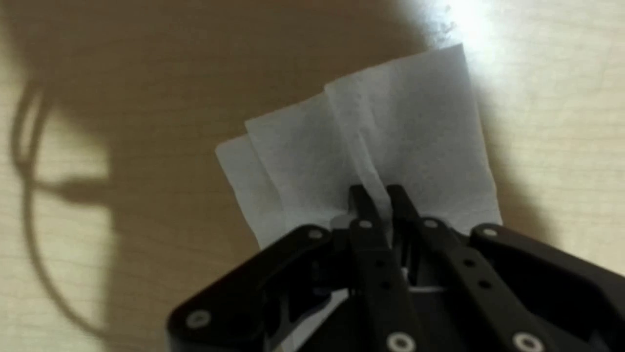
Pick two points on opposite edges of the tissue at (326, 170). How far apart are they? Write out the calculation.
True size ≈ 12.0 cm
Opposite edges: (234, 192), (482, 134)
Apparent size = √((482 − 234)² + (192 − 134)²) = 255 px
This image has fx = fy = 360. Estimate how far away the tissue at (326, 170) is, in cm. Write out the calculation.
Depth = focal length × true size / apparent size = 360 × 12.0 / 255 = 16.9 cm
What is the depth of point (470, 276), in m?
0.09
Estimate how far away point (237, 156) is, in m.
0.17
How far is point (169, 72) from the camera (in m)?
0.17
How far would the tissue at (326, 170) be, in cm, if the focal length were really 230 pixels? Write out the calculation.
Depth = focal length × true size / apparent size = 230 × 12.0 / 255 = 10.8 cm
